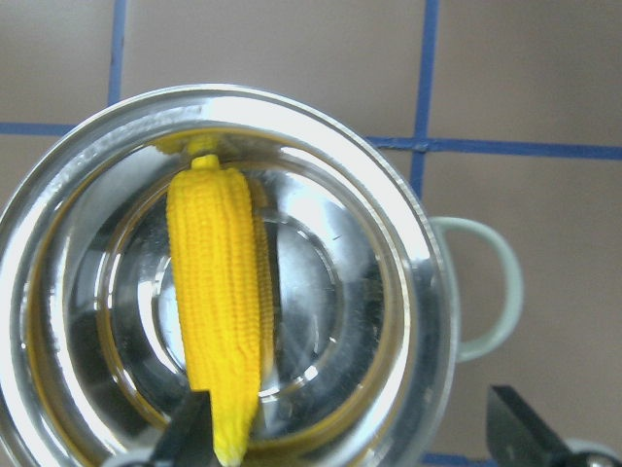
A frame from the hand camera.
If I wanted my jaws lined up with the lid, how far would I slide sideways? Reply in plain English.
Laterally, the lid lies away from the gripper tips by 14.8 centimeters to the left.
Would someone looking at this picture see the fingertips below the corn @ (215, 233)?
Yes.
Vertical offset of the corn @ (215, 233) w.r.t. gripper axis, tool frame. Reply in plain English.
From the hand camera's perspective, the corn @ (215, 233) is offset from the gripper centerline by 4.8 centimeters up.
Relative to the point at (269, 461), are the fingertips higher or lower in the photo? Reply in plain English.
In the photo, the fingertips appear higher than the point at (269, 461).
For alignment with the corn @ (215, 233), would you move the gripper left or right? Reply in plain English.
Compared with the jaws, the corn @ (215, 233) is off to the left.
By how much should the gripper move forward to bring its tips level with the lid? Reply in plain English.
Along the tool axis, the lid sits beyond the tool tip by 11.2 centimeters.
